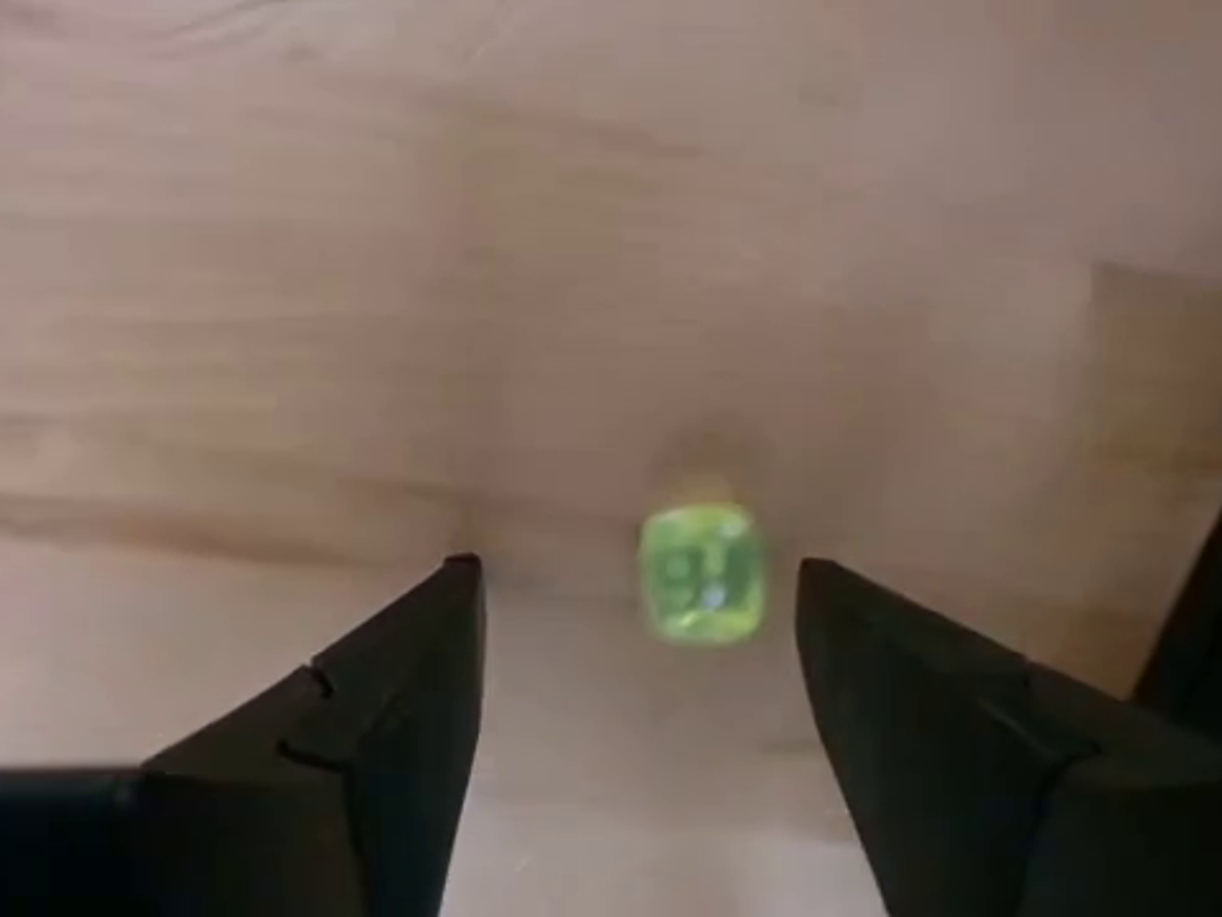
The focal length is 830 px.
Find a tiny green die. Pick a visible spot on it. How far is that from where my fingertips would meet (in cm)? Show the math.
Where the fingertips would meet: pixel (656, 596), depth ≈ 10.9 cm
Tiny green die: pixel (703, 574), depth ≈ 10.6 cm
Forward = object depth − fingertip depth = 10.6 − 10.9 = -0.3 cm
Right of the fingertips ≈ 0.6 cm
Down from the fingertips ≈ -0.3 cm
Distance = √(forward² + right² + down²) = √((-0.3)² + 0.6² + (-0.3)²) = 0.7 cm
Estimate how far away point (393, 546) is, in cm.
10.6
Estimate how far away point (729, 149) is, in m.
0.091
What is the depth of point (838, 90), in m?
0.089
